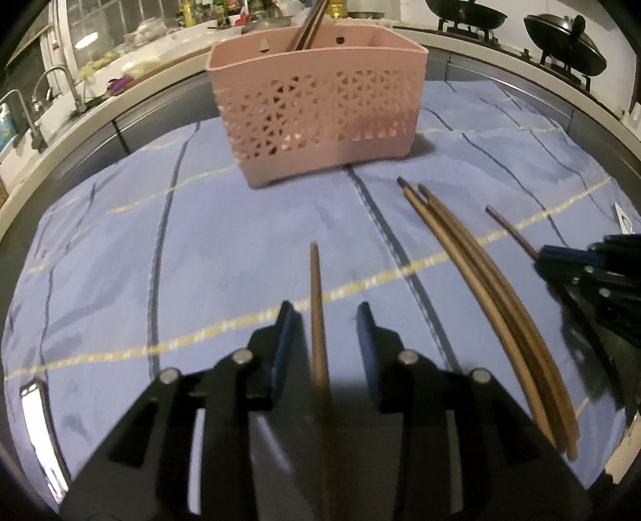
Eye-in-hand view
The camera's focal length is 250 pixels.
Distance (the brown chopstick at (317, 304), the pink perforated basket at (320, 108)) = 13.0 cm.
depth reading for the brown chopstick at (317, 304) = 13.3 cm.
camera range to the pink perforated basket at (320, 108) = 15.2 cm.
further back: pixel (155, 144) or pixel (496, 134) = Pixel (155, 144).
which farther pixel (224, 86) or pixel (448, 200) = Pixel (448, 200).
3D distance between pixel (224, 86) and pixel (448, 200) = 18.0 cm.
